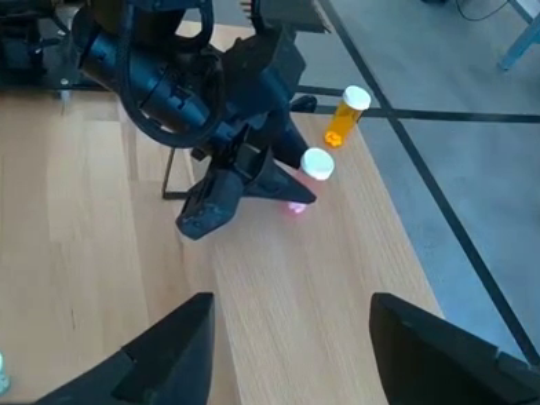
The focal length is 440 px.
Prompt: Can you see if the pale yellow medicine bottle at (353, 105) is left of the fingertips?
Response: Nope.

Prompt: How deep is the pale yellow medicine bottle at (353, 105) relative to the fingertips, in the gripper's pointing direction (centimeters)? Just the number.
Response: 35.5

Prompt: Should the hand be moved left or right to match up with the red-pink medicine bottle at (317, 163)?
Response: right

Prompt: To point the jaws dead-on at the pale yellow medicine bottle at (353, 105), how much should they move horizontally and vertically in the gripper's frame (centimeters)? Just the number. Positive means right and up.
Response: [9.2, 3.2]

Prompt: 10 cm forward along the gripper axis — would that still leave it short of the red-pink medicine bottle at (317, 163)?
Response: Yep.

